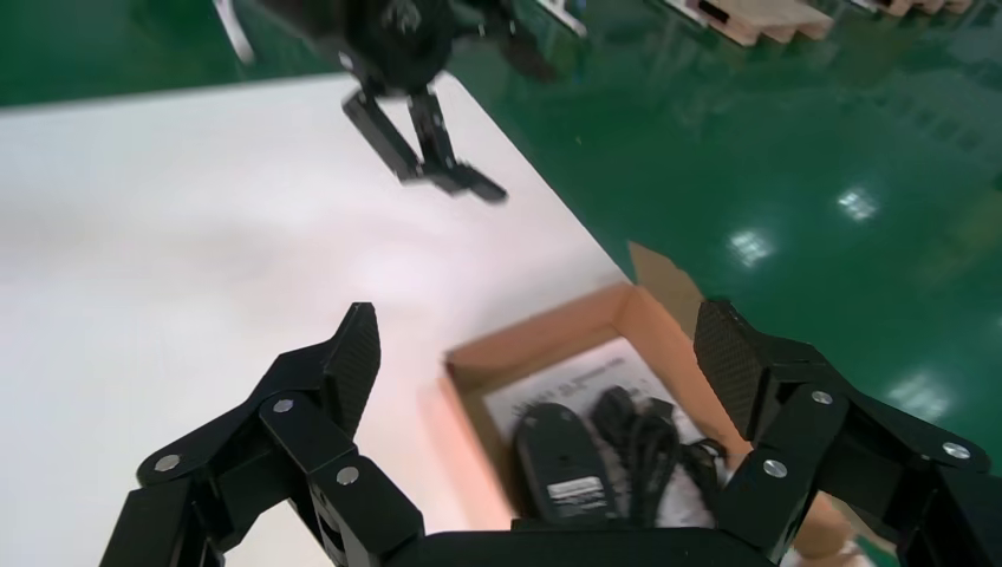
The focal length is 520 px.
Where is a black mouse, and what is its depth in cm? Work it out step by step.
Location: (560, 458)
Endpoints: (524, 479), (598, 453)
Apparent size = sqrt((598 - 524)^2 + (479 - 453)^2) = 78 px
Real size: about 5.4 cm
Distance = focal length * real size / apparent size = 520 * 5.4 / 78 = 36.0 cm
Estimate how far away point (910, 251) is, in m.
1.887
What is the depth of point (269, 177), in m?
0.523
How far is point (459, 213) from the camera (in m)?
0.537
